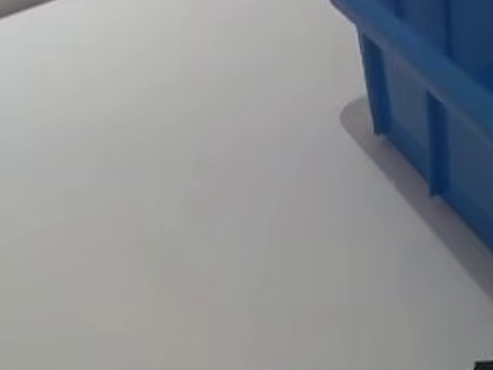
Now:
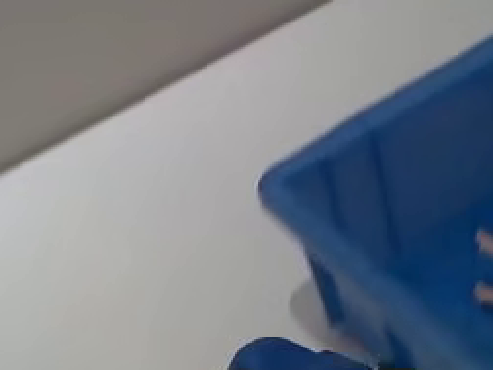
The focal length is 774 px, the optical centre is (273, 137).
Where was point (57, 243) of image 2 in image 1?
[129, 46]
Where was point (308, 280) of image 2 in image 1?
[361, 95]
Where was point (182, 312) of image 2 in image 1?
[238, 110]
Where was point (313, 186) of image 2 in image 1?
out of view
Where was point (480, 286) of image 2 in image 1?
out of view
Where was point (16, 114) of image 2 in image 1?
out of view
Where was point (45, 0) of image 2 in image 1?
out of view
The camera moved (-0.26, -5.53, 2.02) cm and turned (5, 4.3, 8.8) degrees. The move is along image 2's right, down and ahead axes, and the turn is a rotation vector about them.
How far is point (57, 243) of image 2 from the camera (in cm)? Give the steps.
Same point in image 1: (129, 46)
Lens distortion: small
Corrected for the turn = (129, 46) rotated by (-5, -4.3, -8.8) degrees = (62, 141)
Disparity in y = 141 - 243 = -102 px
Pixels from centre = 141 - 137 = 4 px
Depth = (focal length × move down - pixels from centre × move ahead) / disparity = (774 × (-5.53) - 4 × 2.02) / (-102) = (-4280.22 - 8.08) / (-102) = -4288.3 / (-102) = 42.0 cm
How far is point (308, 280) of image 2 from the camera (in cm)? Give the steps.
Same point in image 1: (361, 95)
Lens distortion: small
Corrected for the turn = (361, 95) rotated by (-5, -4.3, -8.8) degrees = (300, 154)
Disparity in y = 154 - 280 = -126 px
Pixels from centre = 154 - 137 = 17 px
Depth = (focal length × move down - pixels from centre × move ahead) / disparity = (774 × (-5.53) - 17 × 2.02) / (-126) = (-4280.22 - 34.34) / (-126) = -4314.56 / (-126) = 34.2 cm
